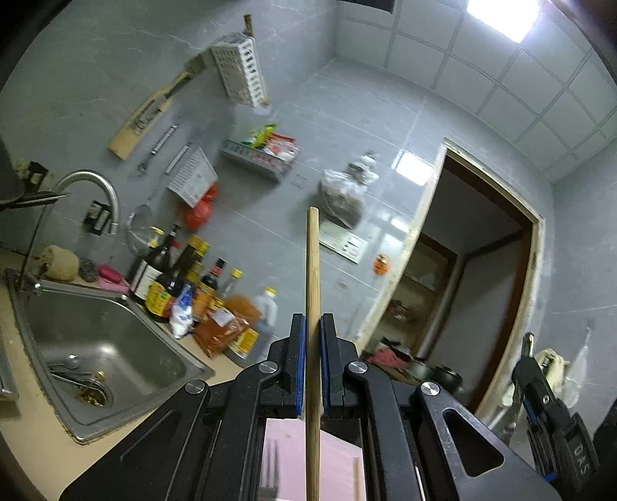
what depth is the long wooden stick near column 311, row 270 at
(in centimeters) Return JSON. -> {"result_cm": 13.4}
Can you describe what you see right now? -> I see a tilted view of a kitchen with a metal sink, a row of bottles and packets on the counter, utensils and baskets on a grey tiled wall, an open doorway, and a thin wooden stick upright between black gripper fingers.
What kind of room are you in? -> I'm in a kitchen with grey tiled walls.
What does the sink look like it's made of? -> Metal, probably stainless steel.
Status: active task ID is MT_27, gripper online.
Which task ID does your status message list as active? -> MT_27
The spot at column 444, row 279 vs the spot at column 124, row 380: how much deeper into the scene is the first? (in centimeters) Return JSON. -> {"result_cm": 160.2}
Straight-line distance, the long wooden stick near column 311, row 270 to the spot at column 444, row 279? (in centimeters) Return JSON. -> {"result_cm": 227.3}
